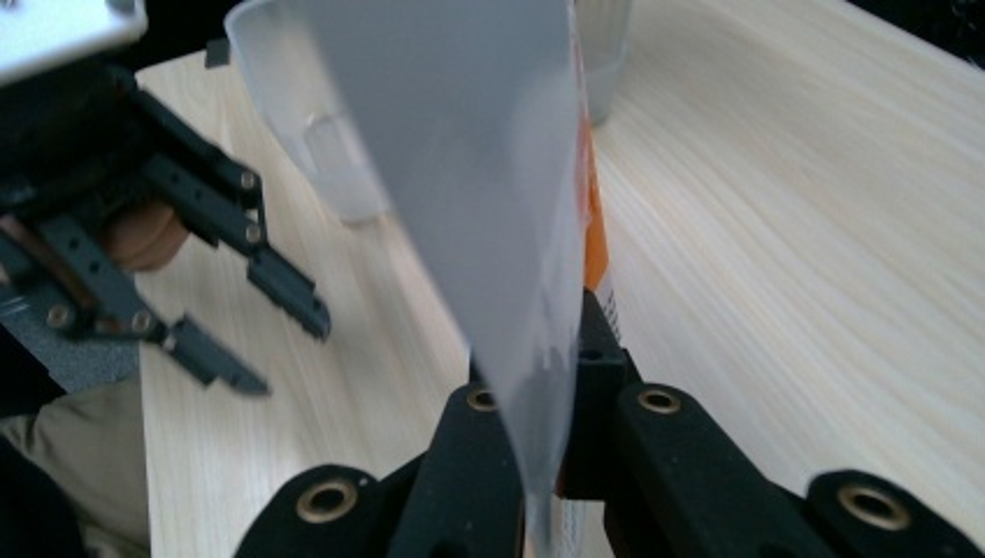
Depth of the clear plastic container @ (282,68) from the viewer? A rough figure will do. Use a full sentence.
The clear plastic container @ (282,68) is at a depth of 36 cm.
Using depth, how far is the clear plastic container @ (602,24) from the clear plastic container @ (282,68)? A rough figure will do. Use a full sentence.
The Euclidean distance from the clear plastic container @ (602,24) to the clear plastic container @ (282,68) measures 23 cm.
